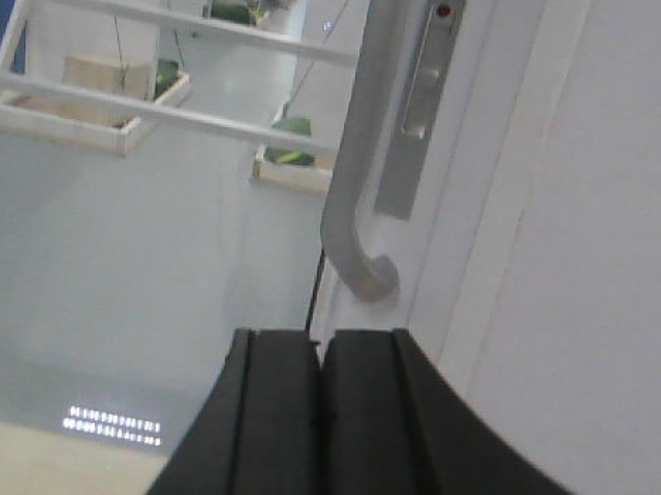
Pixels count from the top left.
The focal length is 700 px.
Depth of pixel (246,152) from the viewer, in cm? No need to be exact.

That's 51 cm.

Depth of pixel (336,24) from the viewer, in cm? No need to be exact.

That's 51 cm.

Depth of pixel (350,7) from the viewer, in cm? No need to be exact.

That's 50 cm.

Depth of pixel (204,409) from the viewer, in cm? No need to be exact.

That's 9 cm.

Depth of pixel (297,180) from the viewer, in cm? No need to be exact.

That's 52 cm.

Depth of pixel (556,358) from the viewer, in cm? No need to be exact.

That's 57 cm.

